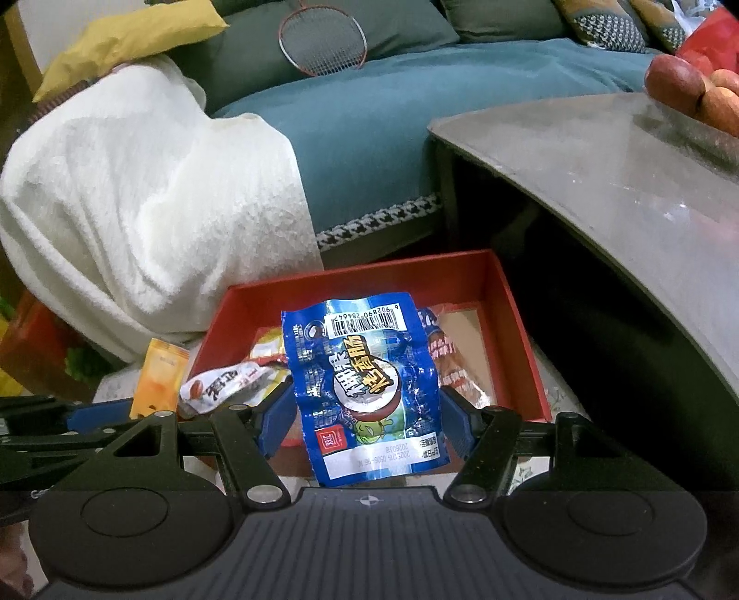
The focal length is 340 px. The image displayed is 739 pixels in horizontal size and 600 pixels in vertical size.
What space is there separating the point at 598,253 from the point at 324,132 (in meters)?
0.304

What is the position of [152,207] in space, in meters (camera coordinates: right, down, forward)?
(-0.264, -0.127, 0.346)

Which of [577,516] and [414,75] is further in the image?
[414,75]

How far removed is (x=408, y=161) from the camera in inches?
13.76

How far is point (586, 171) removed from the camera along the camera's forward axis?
0.723 feet

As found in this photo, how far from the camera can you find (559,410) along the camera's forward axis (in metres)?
0.254

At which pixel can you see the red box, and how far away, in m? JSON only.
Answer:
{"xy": [350, 276], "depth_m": 0.343}

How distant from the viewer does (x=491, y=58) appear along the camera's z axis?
469mm

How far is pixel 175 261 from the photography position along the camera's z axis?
0.319 metres

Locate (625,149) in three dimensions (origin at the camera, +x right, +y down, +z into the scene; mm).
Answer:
(248, -157, 238)

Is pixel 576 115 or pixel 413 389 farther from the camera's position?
pixel 576 115

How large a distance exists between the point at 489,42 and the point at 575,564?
116.9 cm

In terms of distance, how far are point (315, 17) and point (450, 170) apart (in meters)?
0.652

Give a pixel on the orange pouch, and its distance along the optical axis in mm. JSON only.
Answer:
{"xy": [159, 376], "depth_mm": 191}

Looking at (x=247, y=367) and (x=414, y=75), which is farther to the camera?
(x=414, y=75)

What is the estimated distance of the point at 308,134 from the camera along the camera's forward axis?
0.351 metres

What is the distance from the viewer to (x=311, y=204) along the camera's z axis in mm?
341

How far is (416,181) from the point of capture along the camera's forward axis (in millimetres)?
366

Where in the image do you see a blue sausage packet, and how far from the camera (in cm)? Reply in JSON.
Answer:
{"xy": [366, 387], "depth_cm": 14.0}

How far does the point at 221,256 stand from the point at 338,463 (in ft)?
0.901
